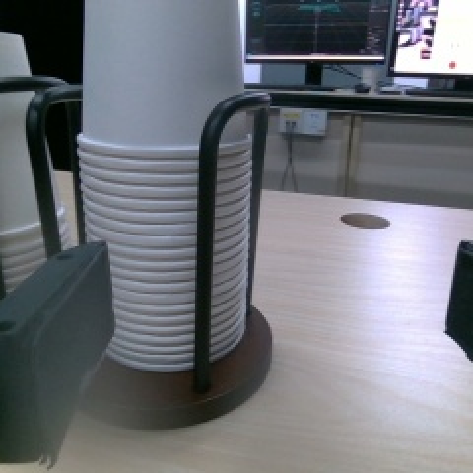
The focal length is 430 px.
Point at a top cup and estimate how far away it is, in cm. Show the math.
Pixel: (162, 64)
Edges: (83, 73), (241, 73)
Size in pixels = 241 − 83 = 158 px
Real size ≈ 6.0 cm
Depth = focal length × real size / size in pixels = 430 × 6.0 / 158 = 16.3 cm
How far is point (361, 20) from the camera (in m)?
1.716
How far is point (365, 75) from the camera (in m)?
1.732
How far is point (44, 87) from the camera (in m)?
0.195
